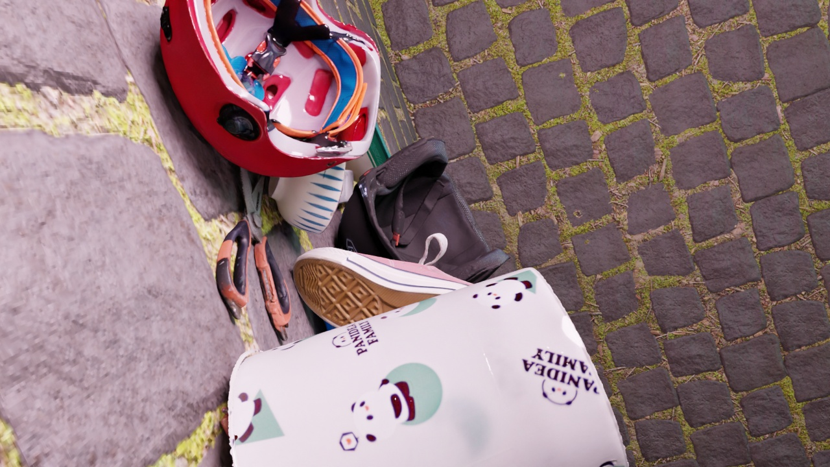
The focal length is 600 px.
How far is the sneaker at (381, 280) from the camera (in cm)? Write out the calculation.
Edge pixels: (298, 294), (447, 247)
True size across the line of sight: about 17.3 cm
Size in the image = sqrt((447 - 298)^2 + (294 - 247)^2) = 156 px
Distance = focal length * true size / size in the image = 600 * 17.3 / 156 = 66.5 cm
